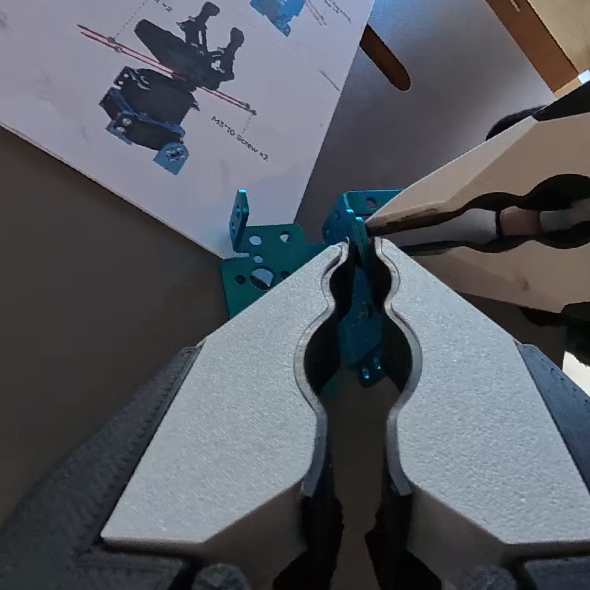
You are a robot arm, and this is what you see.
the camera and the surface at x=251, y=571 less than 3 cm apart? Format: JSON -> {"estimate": false}
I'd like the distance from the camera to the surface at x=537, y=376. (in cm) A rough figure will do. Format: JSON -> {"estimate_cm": 8}
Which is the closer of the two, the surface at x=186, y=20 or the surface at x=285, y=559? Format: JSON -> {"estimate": "surface at x=285, y=559"}
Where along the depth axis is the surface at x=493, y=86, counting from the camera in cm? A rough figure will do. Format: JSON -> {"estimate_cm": 32}
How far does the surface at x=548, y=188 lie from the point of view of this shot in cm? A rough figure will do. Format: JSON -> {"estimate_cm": 16}
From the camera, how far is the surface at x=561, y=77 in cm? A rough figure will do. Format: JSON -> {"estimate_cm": 241}
